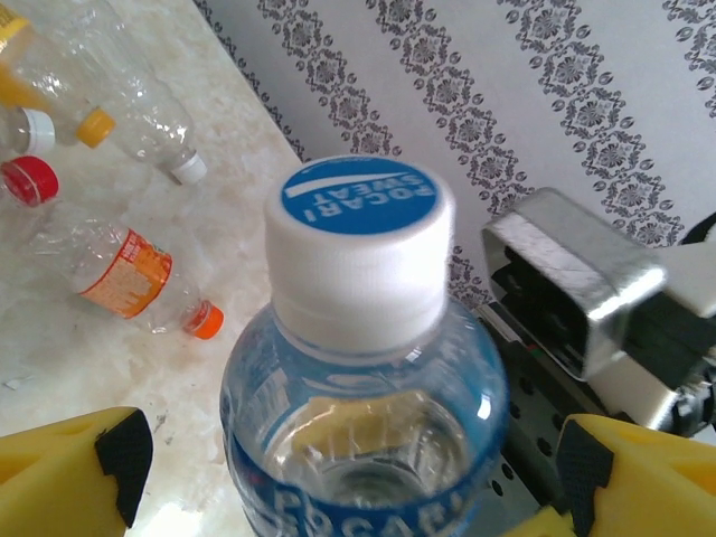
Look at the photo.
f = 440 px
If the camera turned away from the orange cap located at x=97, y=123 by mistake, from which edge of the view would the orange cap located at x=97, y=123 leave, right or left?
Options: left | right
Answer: left
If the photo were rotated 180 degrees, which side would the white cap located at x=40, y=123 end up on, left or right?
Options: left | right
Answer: right
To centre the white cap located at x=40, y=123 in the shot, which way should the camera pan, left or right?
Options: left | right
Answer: left
